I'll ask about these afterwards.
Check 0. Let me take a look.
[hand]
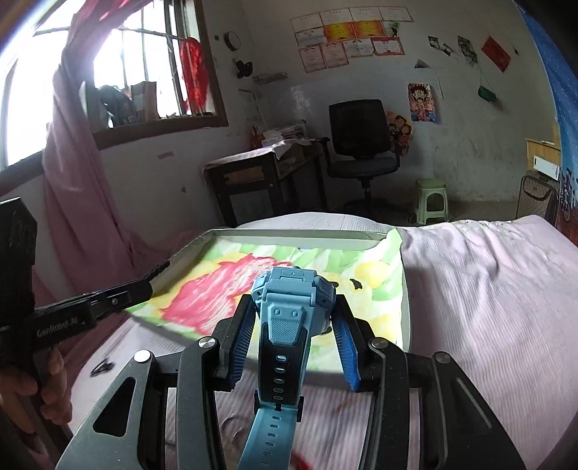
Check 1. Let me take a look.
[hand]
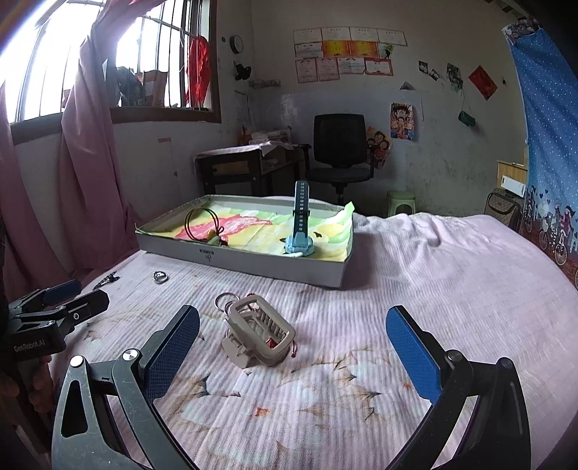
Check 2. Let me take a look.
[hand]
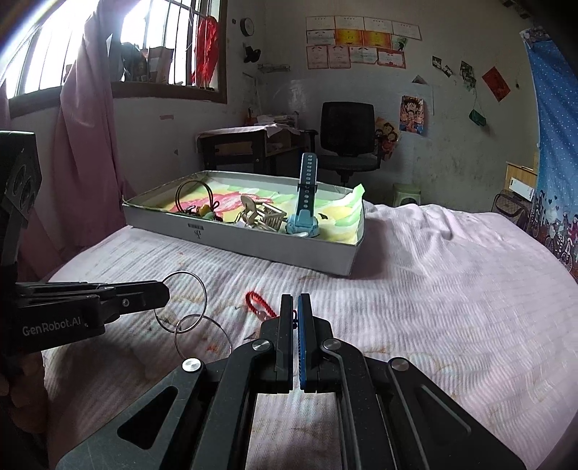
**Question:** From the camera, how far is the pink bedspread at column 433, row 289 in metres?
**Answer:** approximately 0.212 metres

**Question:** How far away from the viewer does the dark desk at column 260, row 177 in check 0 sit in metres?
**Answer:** approximately 0.997 metres

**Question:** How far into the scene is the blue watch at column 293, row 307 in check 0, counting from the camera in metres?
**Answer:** approximately 0.085 metres

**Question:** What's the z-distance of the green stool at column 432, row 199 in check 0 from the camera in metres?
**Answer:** approximately 1.436 metres

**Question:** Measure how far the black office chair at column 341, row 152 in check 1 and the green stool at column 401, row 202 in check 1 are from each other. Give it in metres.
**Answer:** approximately 0.650 metres

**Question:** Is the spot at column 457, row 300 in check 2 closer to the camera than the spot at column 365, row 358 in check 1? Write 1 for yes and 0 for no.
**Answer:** 0

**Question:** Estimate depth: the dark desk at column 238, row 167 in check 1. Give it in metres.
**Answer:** approximately 1.096 metres

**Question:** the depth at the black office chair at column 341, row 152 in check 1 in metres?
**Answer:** approximately 1.743 metres

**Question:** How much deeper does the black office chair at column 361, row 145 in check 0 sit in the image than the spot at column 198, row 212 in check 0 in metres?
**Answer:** approximately 0.542 metres

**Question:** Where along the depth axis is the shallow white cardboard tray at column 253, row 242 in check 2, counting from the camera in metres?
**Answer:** approximately 0.231 metres

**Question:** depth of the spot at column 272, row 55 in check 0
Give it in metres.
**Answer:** approximately 1.546 metres

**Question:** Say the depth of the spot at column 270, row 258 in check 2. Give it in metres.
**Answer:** approximately 0.236 metres

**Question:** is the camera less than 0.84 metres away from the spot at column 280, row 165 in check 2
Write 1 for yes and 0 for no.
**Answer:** 0

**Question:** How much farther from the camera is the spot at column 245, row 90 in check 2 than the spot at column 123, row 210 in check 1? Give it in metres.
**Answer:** 0.837 metres

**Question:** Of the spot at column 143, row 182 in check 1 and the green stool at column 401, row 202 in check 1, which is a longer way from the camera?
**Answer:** the green stool at column 401, row 202 in check 1

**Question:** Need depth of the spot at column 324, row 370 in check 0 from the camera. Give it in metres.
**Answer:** approximately 0.177 metres

